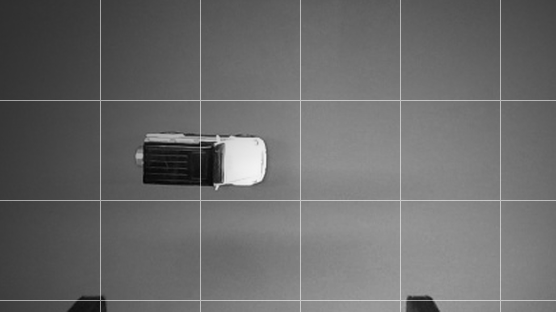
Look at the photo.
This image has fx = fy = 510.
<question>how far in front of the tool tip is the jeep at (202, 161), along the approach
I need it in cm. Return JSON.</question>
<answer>{"answer_cm": 34.1}</answer>
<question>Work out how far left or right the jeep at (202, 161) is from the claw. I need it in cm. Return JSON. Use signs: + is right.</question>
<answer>{"right_cm": -7.7}</answer>
